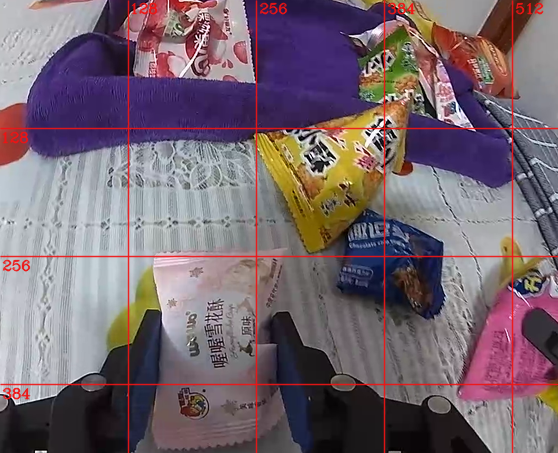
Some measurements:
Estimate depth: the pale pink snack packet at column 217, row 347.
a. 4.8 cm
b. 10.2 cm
b.
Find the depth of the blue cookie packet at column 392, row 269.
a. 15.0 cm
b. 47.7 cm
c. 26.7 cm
a.
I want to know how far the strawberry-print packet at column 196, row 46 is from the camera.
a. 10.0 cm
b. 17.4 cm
b.
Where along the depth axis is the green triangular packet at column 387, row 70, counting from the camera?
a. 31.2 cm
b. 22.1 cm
b.
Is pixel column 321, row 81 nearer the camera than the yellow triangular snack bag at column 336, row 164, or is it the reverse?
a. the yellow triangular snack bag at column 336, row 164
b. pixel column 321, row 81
a.
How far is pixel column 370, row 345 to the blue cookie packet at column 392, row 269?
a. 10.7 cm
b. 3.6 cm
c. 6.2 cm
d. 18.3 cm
b.
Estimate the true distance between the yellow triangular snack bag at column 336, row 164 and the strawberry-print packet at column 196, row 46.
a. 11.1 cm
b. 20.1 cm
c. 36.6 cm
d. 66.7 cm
a.
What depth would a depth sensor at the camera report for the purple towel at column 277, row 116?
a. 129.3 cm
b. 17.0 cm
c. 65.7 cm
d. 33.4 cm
b.
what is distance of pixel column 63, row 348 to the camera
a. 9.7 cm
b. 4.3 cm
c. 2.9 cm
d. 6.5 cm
a.
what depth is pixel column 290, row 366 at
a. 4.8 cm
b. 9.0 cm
b.
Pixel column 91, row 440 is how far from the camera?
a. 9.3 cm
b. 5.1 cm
b.
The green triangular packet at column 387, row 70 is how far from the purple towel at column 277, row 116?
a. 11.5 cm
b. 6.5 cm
a.
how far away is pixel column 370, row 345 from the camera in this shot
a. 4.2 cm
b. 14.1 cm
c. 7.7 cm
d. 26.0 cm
b.
